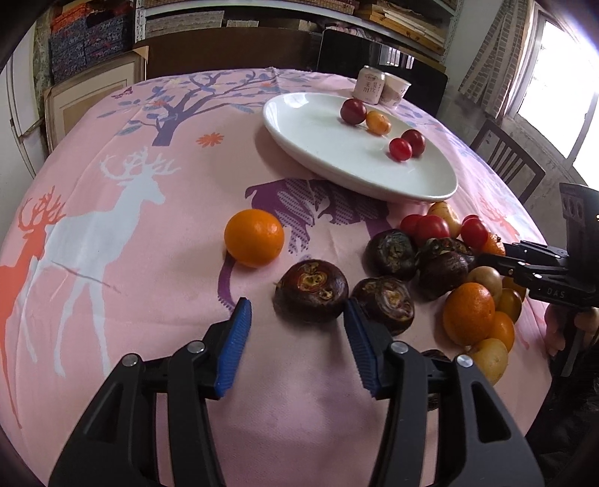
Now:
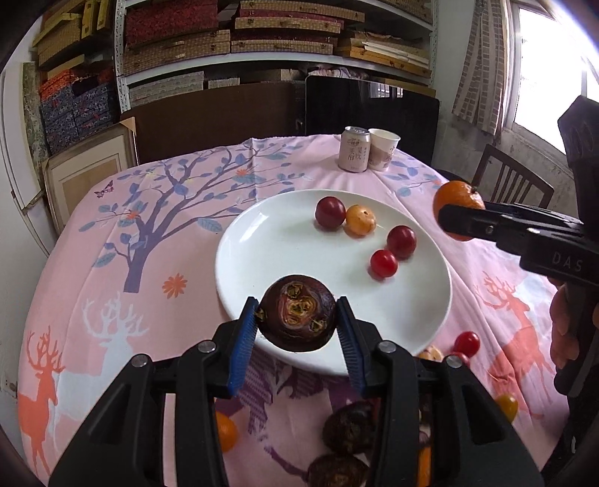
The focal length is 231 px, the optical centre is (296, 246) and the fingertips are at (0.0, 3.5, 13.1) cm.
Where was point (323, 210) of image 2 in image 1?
[348, 108]
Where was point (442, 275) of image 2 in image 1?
[448, 169]
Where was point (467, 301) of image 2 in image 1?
[468, 201]
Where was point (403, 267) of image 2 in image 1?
[414, 161]
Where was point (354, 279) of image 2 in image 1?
[374, 155]
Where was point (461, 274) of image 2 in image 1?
[461, 185]
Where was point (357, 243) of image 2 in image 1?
[375, 138]
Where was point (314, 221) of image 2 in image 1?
[338, 118]
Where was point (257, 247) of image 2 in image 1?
[291, 122]
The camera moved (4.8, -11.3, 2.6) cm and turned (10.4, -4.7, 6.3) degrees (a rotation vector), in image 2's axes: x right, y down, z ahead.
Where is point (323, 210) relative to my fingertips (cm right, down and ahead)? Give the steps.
In image 1: (348, 108)
Lens distortion: too large to triangulate
Depth by eye ~ 28.8 cm
Right of the camera = (x - centre x) * depth / focal length = (323 - 296) * 28.8 / 231 = 3.4 cm
Down from the camera = (y - centre y) * depth / focal length = (210 - 246) * 28.8 / 231 = -4.5 cm
Offset = (right, down, depth) - fingertips = (3.4, -4.5, 28.8) - (0.0, 3.5, 13.1) = (3.4, -8.0, 15.7) cm
Between the fingers? no
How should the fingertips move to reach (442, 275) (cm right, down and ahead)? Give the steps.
In image 1: (448, 169)
Lens distortion: too large to triangulate
Depth by eye ~ 22.2 cm
Right of the camera ~ 16.5 cm
Down from the camera ~ 3.2 cm
Offset = (right, down, depth) - fingertips = (16.5, 3.2, 22.2) - (0.0, 3.5, 13.1) = (16.5, -0.3, 9.1) cm
Between the fingers? no
